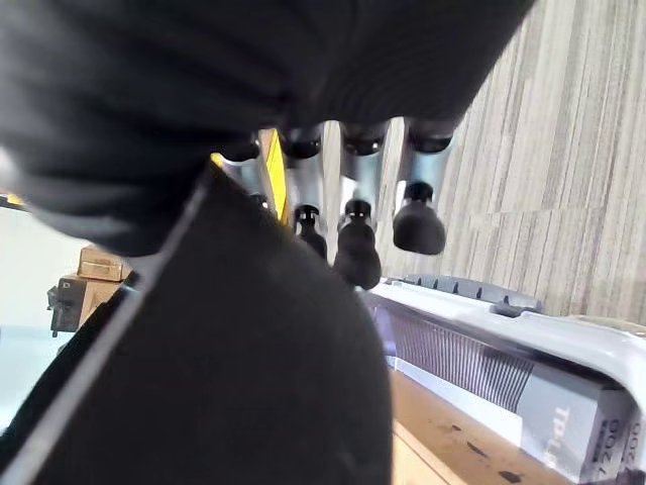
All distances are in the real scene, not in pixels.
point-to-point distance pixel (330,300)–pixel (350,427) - 2.8 centimetres.
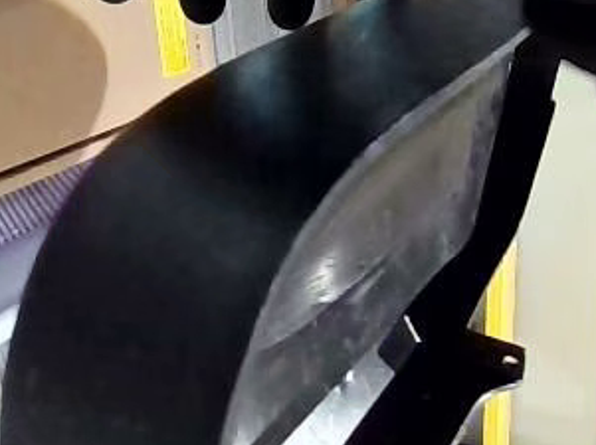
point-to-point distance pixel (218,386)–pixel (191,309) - 1.1 centimetres.
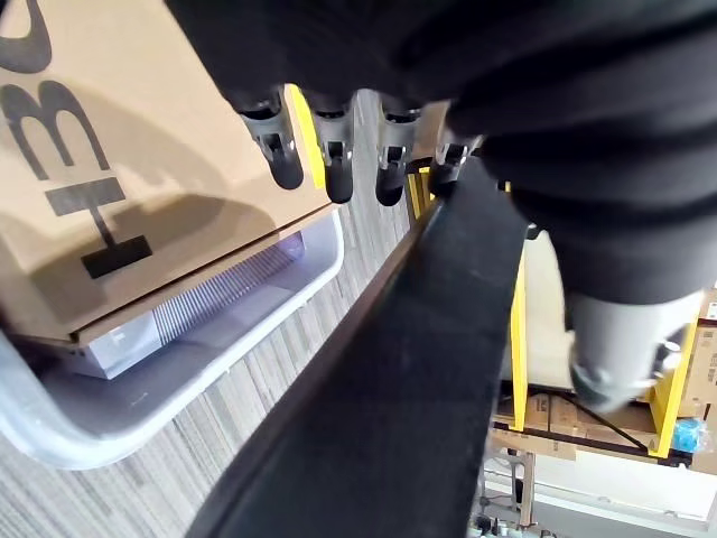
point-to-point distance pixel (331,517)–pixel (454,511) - 2.6 centimetres.
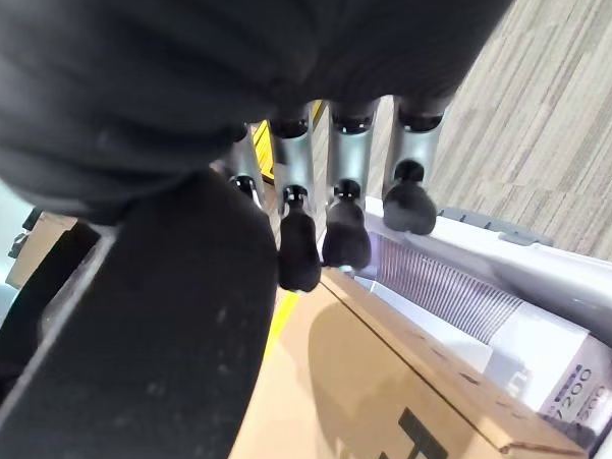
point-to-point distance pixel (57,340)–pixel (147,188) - 3.0 centimetres.
